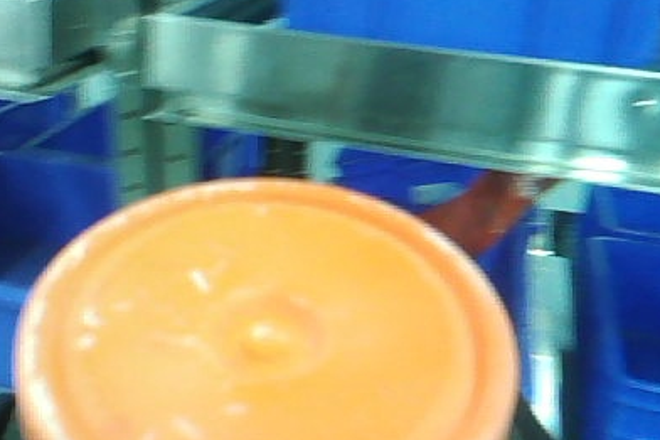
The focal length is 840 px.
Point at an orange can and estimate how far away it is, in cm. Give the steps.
Pixel: (268, 370)
Edges: (21, 413), (510, 413)
Apparent span = 510 - 21 = 489 px
True span ~ 4.6 cm
Distance = focal length * true span / apparent span = 840 * 4.6 / 489 = 7.9 cm
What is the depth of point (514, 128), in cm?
72.4
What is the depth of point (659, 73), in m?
0.685
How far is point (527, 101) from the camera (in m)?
0.710
